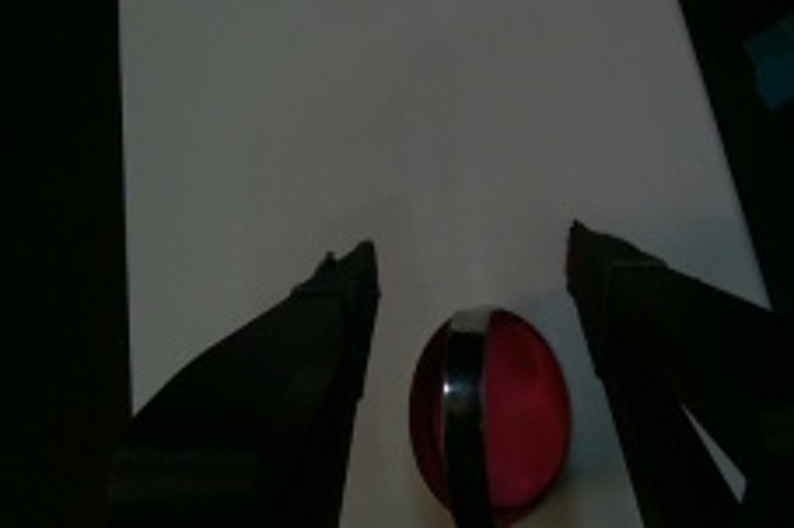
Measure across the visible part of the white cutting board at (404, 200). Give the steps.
Physical size: about 28.5 cm
Edge pixels: (126, 210), (731, 190)
Size in pixels = sqrt((731 - 126)^2 + (210 - 190)^2) = 605 px
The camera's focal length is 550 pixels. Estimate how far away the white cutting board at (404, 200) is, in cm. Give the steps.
Distance from the camera = focal length * physical size / size in pixels = 550 * 28.5 / 605 = 25.9 cm
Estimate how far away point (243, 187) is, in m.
0.268
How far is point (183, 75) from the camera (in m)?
0.291
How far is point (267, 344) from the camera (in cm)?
9.3
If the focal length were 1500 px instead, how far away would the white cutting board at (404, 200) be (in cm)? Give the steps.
Distance from the camera = focal length * physical size / size in pixels = 1500 * 28.5 / 605 = 70.7 cm
